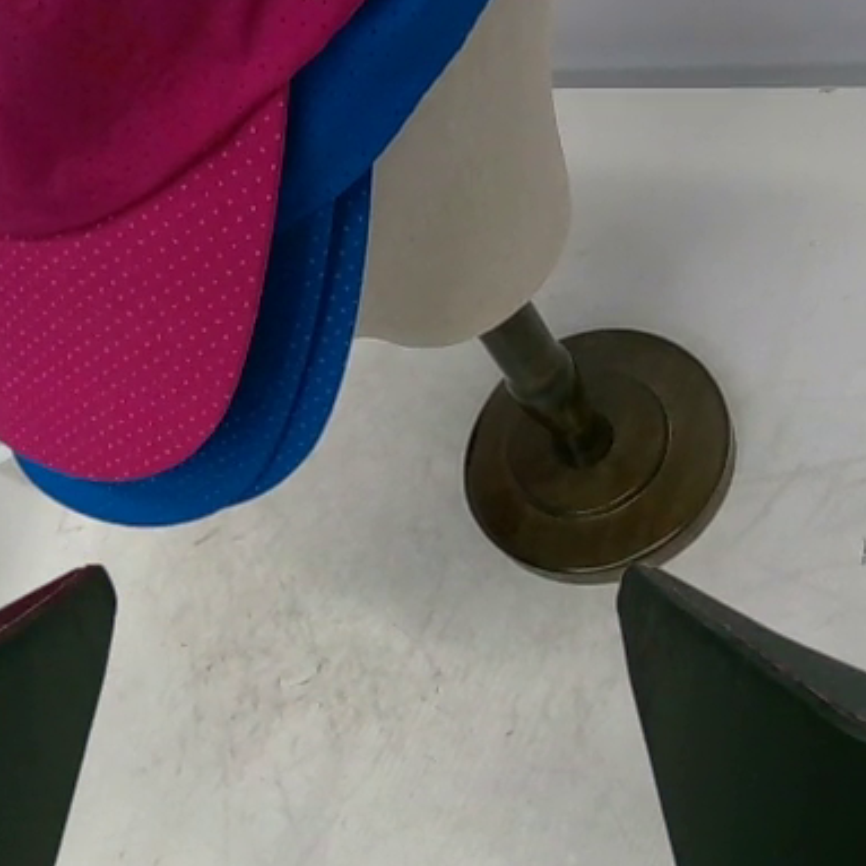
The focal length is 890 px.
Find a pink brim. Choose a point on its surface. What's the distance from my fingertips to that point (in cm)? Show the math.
Where the fingertips would meet: at (363, 593), depth ~ 14.9 cm
Pink brim: at (105, 331), depth ~ 23.0 cm
Ahead = object depth - fingertip depth = 23.0 - 14.9 = 8.1 cm
Right of the fingertips ~ -6.8 cm
Down from the fingertips ~ -5.9 cm
Total distance = sqrt(ahead**2 + right**2 + down**2) = sqrt(8.1**2 + (-6.8)**2 + (-5.9)**2) = 12.1 cm
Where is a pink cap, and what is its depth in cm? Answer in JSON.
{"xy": [80, 91], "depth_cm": 18.4}
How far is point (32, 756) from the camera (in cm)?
11.6
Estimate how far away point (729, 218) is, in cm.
54.2
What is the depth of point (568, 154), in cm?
62.9
